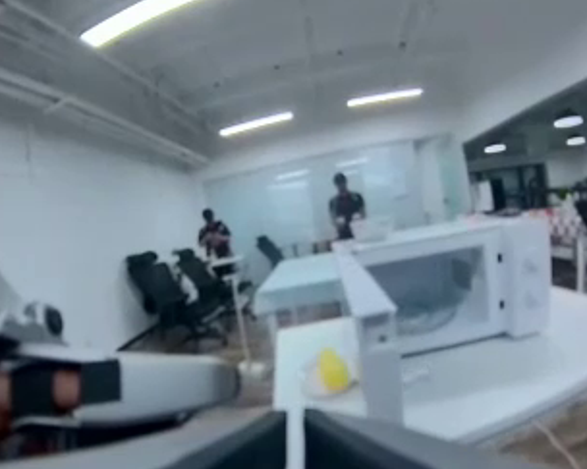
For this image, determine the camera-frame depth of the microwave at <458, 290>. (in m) About 0.685 m from the camera.
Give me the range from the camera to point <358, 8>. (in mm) 3342 mm.
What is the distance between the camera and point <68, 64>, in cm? Roughly 258.5 cm from the viewpoint.
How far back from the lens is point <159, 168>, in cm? The camera is 463.3 cm from point <159, 168>.
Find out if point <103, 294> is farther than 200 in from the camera nope
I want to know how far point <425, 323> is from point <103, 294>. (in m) 3.427 m
